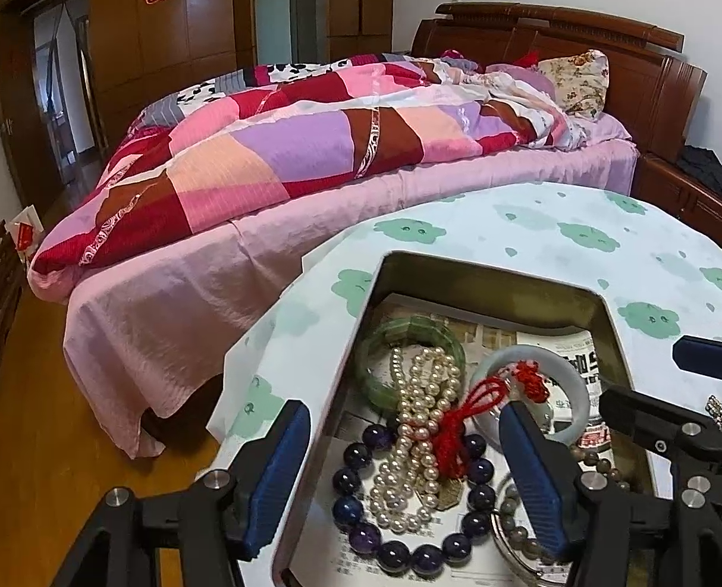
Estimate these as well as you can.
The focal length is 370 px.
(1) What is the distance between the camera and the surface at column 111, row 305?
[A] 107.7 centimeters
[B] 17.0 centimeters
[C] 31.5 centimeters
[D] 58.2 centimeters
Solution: D
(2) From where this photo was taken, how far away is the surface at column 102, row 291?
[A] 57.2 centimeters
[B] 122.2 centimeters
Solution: A
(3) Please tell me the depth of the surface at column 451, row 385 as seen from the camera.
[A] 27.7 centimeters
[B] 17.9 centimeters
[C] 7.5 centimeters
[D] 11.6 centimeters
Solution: B
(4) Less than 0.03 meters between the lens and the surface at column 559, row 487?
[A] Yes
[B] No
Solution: B
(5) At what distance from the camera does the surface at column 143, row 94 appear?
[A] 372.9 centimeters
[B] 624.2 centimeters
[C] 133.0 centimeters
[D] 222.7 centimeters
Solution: D
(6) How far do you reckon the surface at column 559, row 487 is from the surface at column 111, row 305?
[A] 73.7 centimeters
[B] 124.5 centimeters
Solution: A
